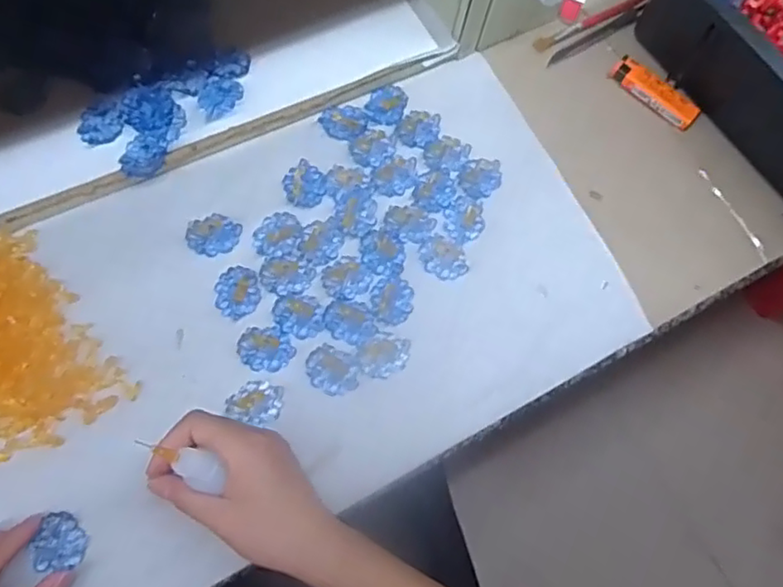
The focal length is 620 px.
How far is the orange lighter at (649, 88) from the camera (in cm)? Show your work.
Edges: (616, 62), (695, 121)
Actual size ≈ 8.4 cm
Size in pixels = √((695 - 616)² + (121 - 62)²) = 99 px
Distance = focal length × actual size / size in pixels = 620 × 8.4 / 99 = 52.6 cm
